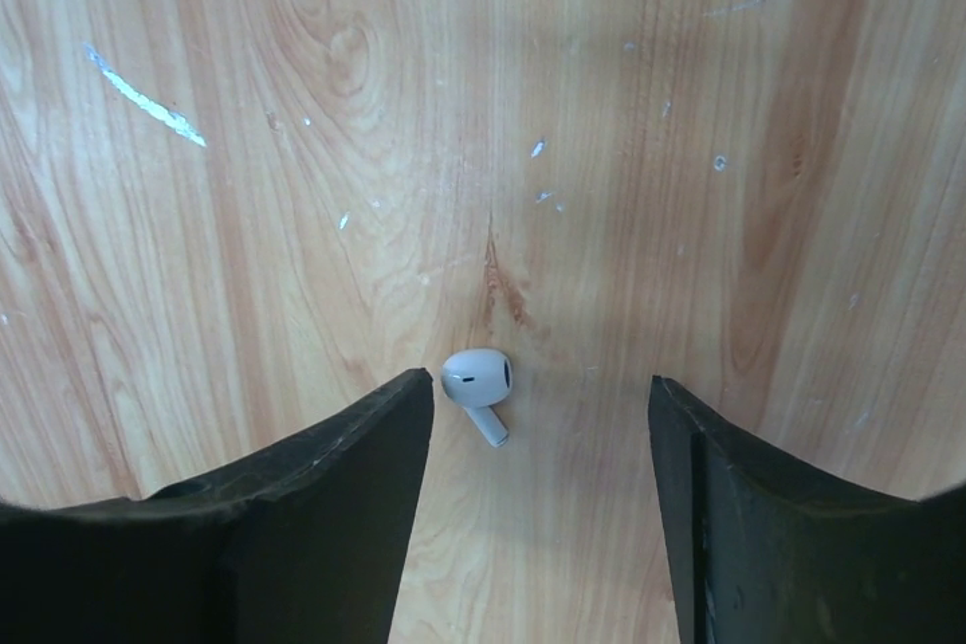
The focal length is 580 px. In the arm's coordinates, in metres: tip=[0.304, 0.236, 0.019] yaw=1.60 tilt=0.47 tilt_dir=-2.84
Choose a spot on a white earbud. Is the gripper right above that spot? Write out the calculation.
White earbud: at (476, 369)
Going straight down, the gripper lands at: (541, 375)
Error right in the image: about -0.016 m
Error up in the image: about 0.005 m
Image right, in the arm's axes = (cos(yaw), sin(yaw)) = (cos(1.60), sin(1.60)) = (-0.029, 1.000)
Image up, in the arm's axes = (-sin(yaw), cos(yaw)) = (-1.000, -0.029)
Move = error right * image right + error up * image up = -0.016 * (-0.029, 1.000) + 0.005 * (-1.000, -0.029) = (-0.005, -0.016) m
New position = tip + move = (0.304, 0.236) + (-0.005, -0.016) = (0.299, 0.220) m
Distance to move = sqrt((-0.005)^2 + (-0.016)^2) = 0.017 m
Lined up (within 0.02 m)? 0.017 < 0.02, so yes
